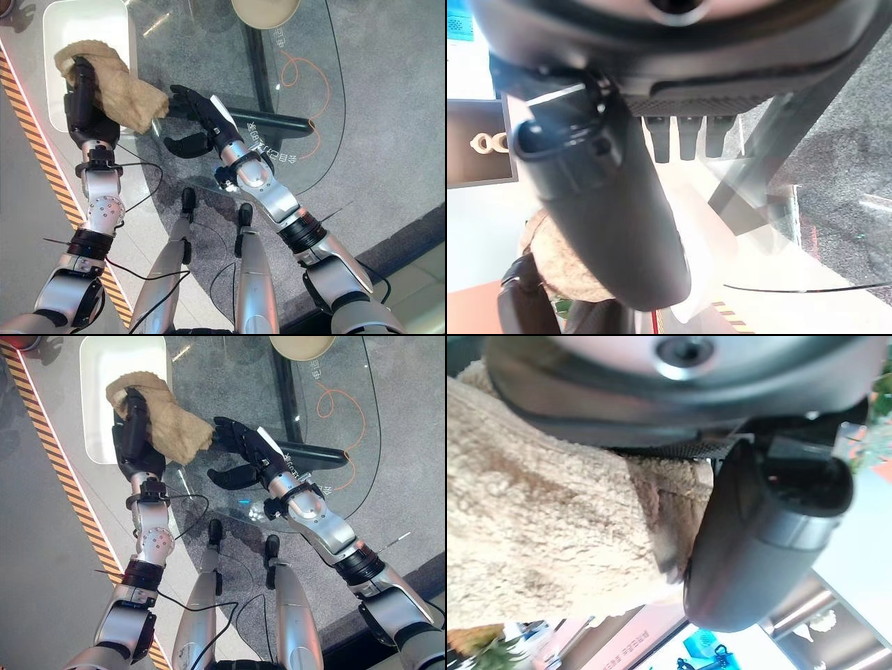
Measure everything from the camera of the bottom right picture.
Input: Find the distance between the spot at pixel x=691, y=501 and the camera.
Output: 8.2 cm.
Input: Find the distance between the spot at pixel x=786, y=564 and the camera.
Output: 5.9 cm.
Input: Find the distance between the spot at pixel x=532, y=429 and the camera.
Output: 7.1 cm.
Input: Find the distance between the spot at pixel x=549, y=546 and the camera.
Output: 7.0 cm.
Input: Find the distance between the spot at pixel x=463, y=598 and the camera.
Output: 7.4 cm.
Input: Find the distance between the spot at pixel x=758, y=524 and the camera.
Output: 5.6 cm.
